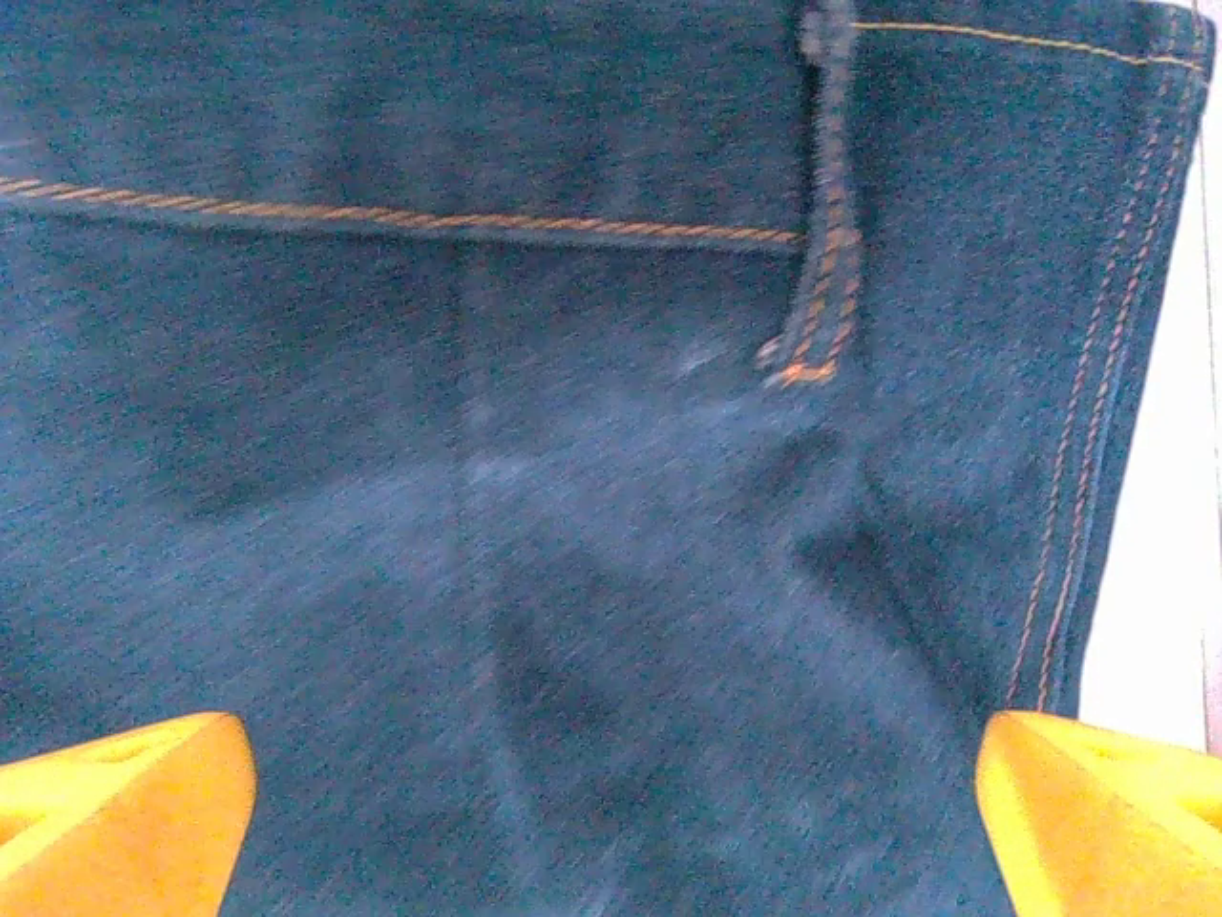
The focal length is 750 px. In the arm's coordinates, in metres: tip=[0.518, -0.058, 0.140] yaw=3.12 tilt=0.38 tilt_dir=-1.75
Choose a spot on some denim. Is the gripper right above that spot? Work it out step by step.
Denim: at (579, 619)
Going straight down, the gripper lands at: (591, 591)
Error right in the picture: about -0.003 m
Error up in the picture: about -0.006 m
Picture right, in the arm's axes = (cos(yaw), sin(yaw)) = (cos(3.12), sin(3.12)) = (-1.000, 0.022)
Picture up, in the arm's axes = (-sin(yaw), cos(yaw)) = (-0.022, -1.000)
Move = error right * picture right + error up * picture up = -0.003 * (-1.000, 0.022) + (-0.006) * (-0.022, -1.000) = (0.003, 0.006) m
New position = tip + move = (0.518, -0.058) + (0.003, 0.006) = (0.521, -0.052) m
Length of the move = sqrt(0.003^2 + 0.006^2) = 0.007 m
Lined up (within 0.02 m)? 0.007 < 0.02, so yes
